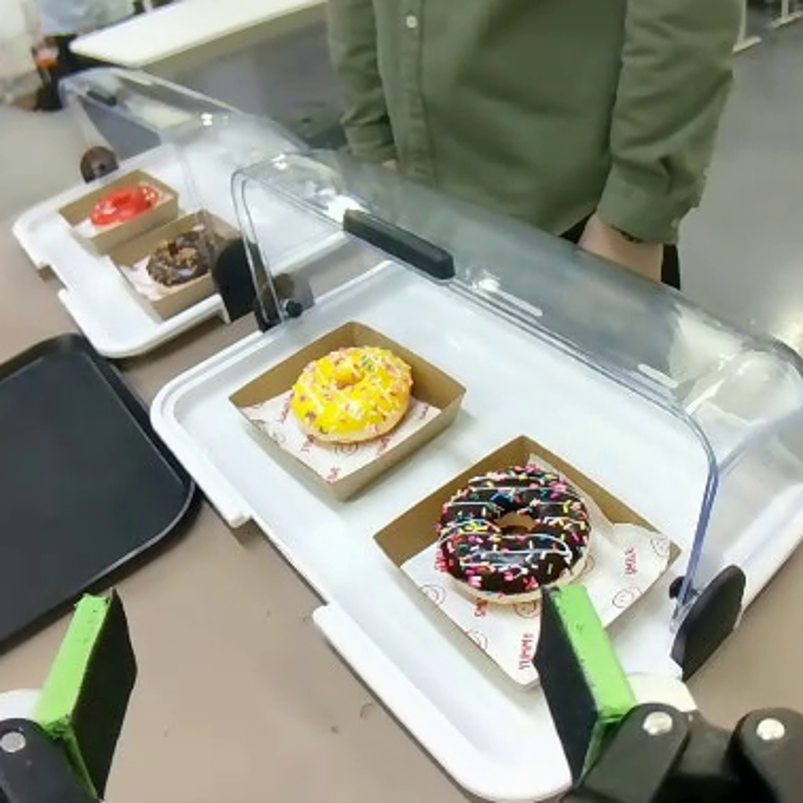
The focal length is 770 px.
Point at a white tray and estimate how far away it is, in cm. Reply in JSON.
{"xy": [482, 725], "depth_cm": 37.7}
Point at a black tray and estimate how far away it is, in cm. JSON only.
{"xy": [30, 482], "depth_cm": 60.8}
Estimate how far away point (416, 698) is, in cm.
38.3
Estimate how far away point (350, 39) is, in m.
0.799
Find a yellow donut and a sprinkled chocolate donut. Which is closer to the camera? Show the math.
Yellow donut: at (350, 393), depth ≈ 56.8 cm
Sprinkled chocolate donut: at (515, 528), depth ≈ 44.0 cm
Compare the depths: 44.0 < 56.8
Closer: sprinkled chocolate donut
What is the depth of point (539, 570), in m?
0.420
